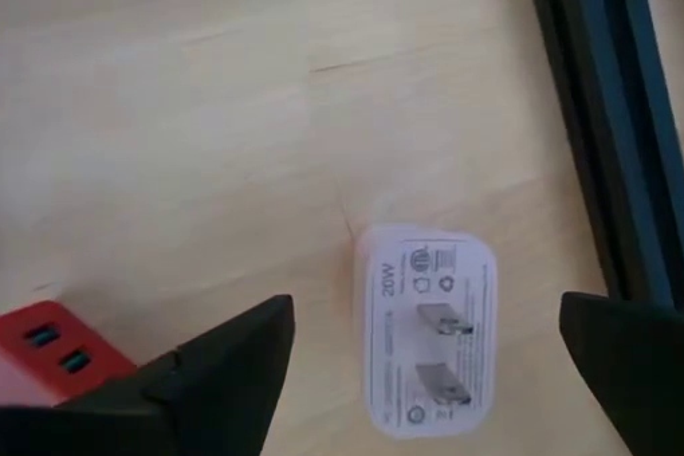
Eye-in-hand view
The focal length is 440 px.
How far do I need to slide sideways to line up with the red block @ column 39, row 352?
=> 90 mm left, roughly.
